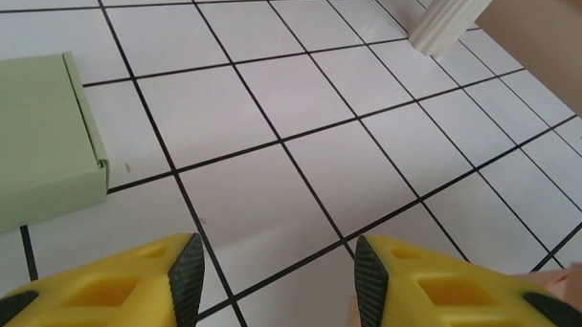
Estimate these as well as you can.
The approach depth from the fingertips to the box @ column 38, row 160 is about 0.112 m.
To reach the box @ column 38, row 160, the hand has to go left.
